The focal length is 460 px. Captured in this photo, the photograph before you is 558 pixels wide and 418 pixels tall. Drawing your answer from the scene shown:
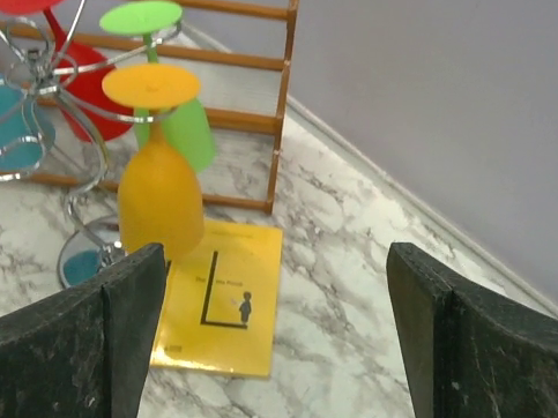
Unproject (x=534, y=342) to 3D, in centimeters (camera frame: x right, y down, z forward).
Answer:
(3.7, 2.0, 6.5)

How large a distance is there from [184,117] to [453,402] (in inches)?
16.62

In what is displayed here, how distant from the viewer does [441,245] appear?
2.313 feet

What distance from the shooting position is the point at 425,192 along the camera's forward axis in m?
0.75

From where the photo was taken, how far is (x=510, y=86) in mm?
549

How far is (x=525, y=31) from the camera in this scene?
0.50m

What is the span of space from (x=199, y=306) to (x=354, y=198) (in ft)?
1.01

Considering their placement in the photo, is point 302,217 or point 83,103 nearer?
point 83,103

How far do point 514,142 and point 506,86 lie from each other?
0.08m

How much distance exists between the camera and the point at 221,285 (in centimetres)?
61.7

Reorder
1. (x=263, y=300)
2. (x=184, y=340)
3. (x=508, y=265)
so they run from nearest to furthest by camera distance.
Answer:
(x=184, y=340)
(x=263, y=300)
(x=508, y=265)

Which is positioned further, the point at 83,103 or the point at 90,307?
the point at 83,103

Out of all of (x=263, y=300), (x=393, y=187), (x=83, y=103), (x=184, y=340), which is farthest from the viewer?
(x=393, y=187)

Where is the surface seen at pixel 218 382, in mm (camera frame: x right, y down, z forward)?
(-72, 210, 557)

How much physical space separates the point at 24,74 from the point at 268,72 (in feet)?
1.22

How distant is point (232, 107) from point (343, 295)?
0.32 m

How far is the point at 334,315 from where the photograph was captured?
0.62 metres

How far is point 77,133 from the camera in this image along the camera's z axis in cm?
52.7

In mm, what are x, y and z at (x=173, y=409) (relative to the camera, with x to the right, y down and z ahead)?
(-121, 232, 536)

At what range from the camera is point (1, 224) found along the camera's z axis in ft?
2.17

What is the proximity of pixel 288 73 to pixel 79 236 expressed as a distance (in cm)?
36.9

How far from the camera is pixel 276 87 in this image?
27.22 inches
